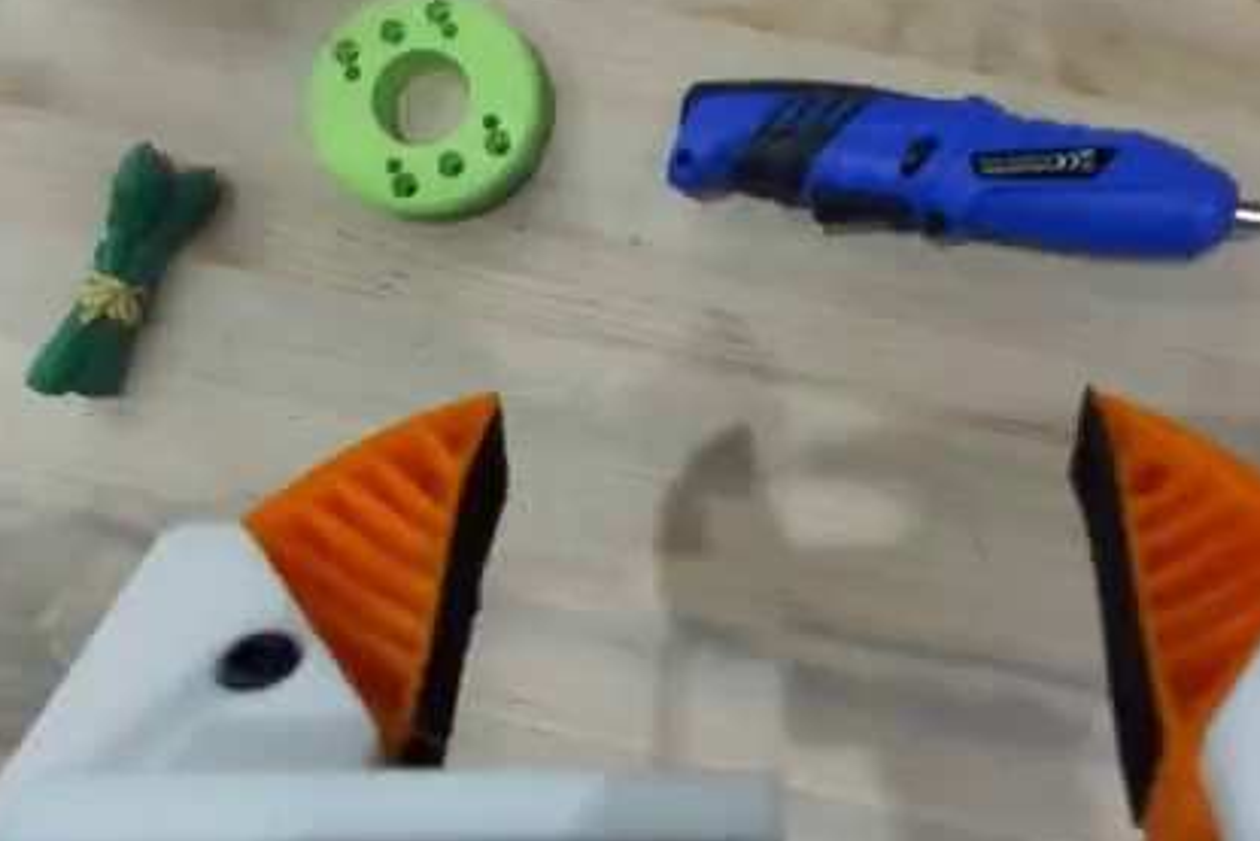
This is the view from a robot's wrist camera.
<question>If you stretched a string from the screwdriver at (948, 162) straight to the green disc at (429, 104), how long would it be? Tell me briefly.</question>
<answer>approx 20.5 cm</answer>
<question>With the gripper opened to 3.6 cm, will the screwdriver fit between the fingers?</question>
<answer>nope</answer>
<question>What's your best estimate of how long the screwdriver is? Tell me briefly.</question>
<answer>Best guess, 20.6 cm.</answer>
<question>Please report the distance between the lens and the green disc. Tell me briefly.</question>
<answer>It's 43.8 cm away.</answer>
